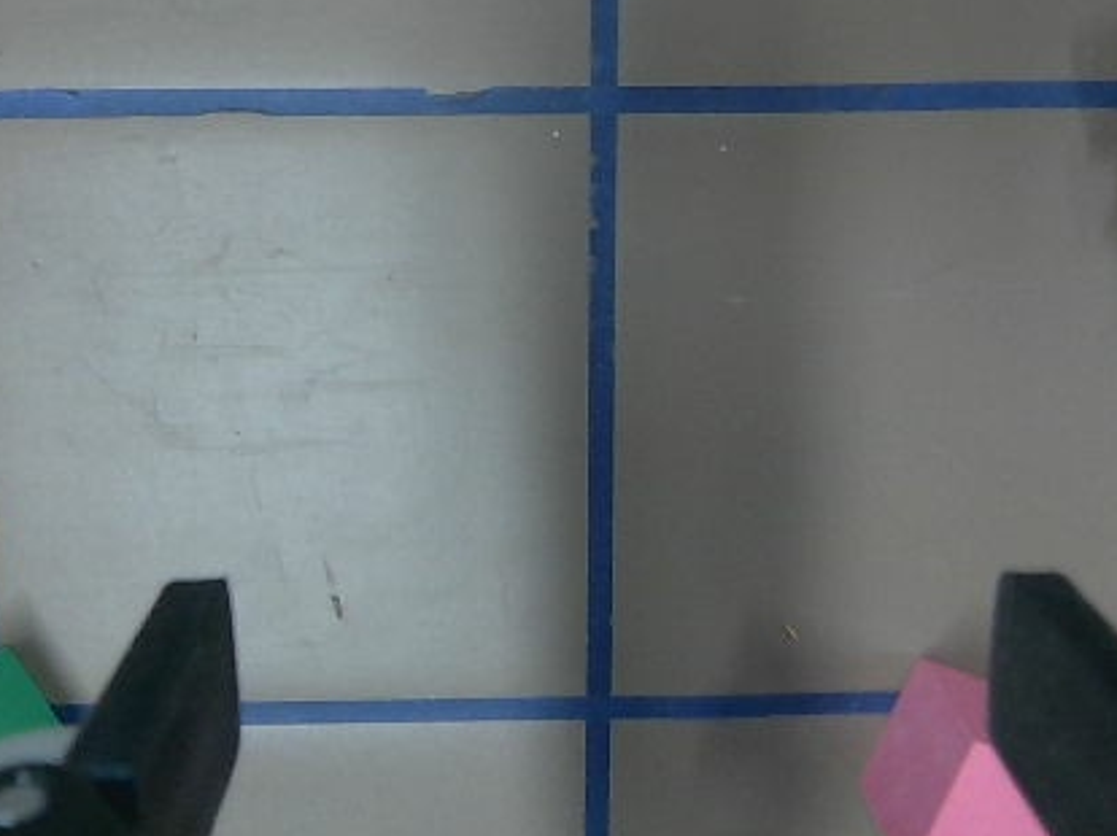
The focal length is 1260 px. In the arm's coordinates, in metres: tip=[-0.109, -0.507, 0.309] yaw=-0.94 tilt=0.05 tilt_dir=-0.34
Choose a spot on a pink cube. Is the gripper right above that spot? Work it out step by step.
Pink cube: pixel (959, 821)
Going straight down, the gripper lands at: (537, 255)
Gap right in the image ≈ 0.145 m
Gap up in the image ≈ -0.197 m
Image right, in the arm's axes = (cos(yaw), sin(yaw)) = (cos(-0.94), sin(-0.94)) = (0.590, -0.808)
Image up, in the arm's axes = (-sin(yaw), cos(yaw)) = (0.808, 0.590)
Move = gap right · image right + gap up · image up = 0.145 · (0.590, -0.808) + (-0.197) · (0.808, 0.590) = (-0.074, -0.233) m
Target = tip + move = (-0.109, -0.507) + (-0.074, -0.233) = (-0.183, -0.740) m
Length of the move = √((-0.074)² + (-0.233)²) = 0.244 m
Lined up (within 0.02 m)? 0.244 ≥ 0.02, so no
